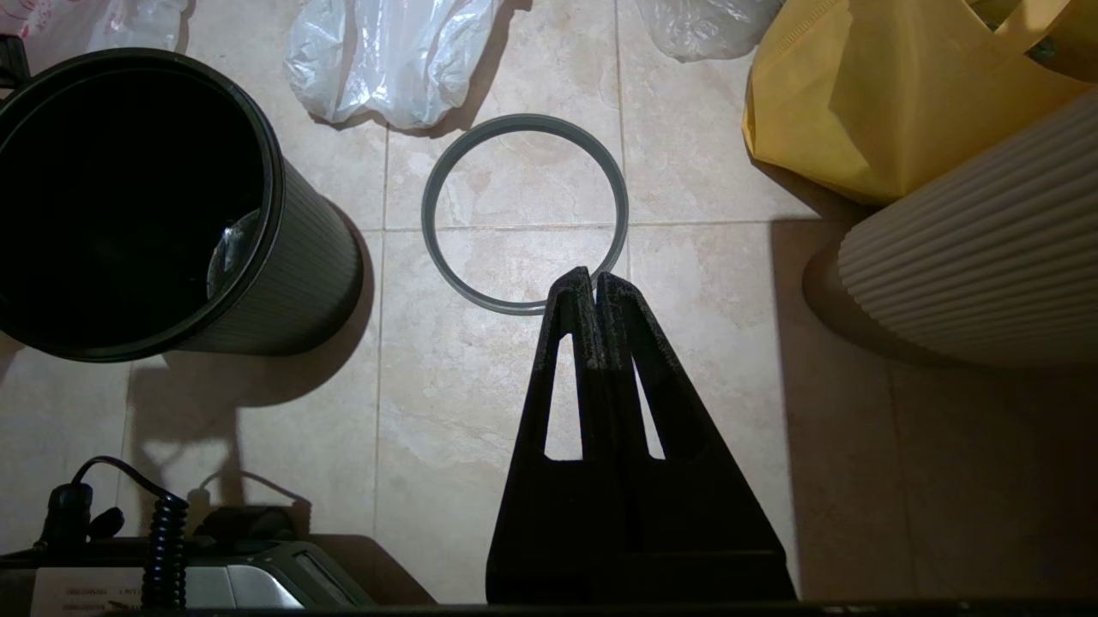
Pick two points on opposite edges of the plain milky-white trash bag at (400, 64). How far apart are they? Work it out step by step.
True size ~ 23.0 cm
Edge pixels: (285, 64), (476, 64)
Size in pixels = 476 - 285 = 191 px
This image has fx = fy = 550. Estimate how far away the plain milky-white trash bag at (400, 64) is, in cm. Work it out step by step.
Depth = focal length * true size / size in pixels = 550 * 23.0 / 191 = 66.2 cm
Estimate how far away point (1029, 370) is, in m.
0.649
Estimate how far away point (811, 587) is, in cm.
61.4
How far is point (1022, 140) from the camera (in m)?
0.371
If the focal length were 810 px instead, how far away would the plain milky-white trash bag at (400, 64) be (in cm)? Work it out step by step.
Depth = focal length * true size / size in pixels = 810 * 23.0 / 191 = 97.5 cm
